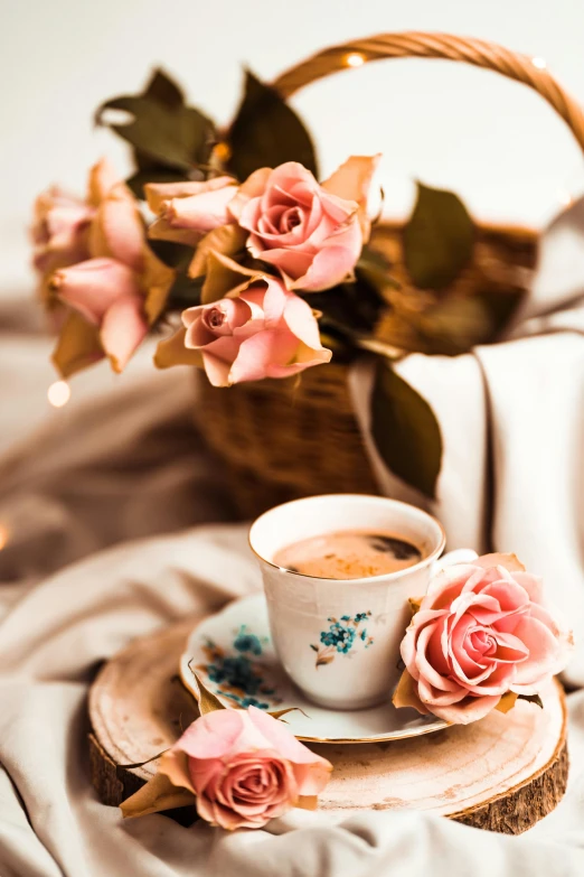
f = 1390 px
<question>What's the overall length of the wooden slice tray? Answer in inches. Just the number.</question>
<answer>8.0</answer>
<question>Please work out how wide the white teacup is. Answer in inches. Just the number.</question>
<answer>3.5</answer>
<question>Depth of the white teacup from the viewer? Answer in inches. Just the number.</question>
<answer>22.6</answer>
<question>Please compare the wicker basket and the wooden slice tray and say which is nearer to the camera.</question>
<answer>wooden slice tray</answer>
